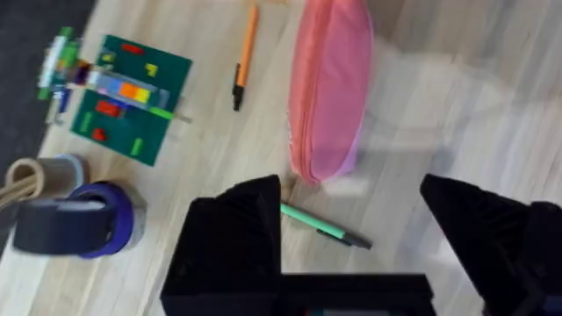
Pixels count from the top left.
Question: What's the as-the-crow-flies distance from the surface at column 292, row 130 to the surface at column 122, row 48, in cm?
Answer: Approximately 32.7 centimeters

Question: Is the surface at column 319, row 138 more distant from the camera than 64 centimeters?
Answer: No

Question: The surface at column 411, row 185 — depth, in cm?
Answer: Approximately 36.8 centimeters

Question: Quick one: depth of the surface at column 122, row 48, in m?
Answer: Approximately 0.484 meters

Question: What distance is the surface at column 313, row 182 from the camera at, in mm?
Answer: Approximately 383 millimeters

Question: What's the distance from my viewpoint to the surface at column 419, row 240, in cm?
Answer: Approximately 36.1 centimeters

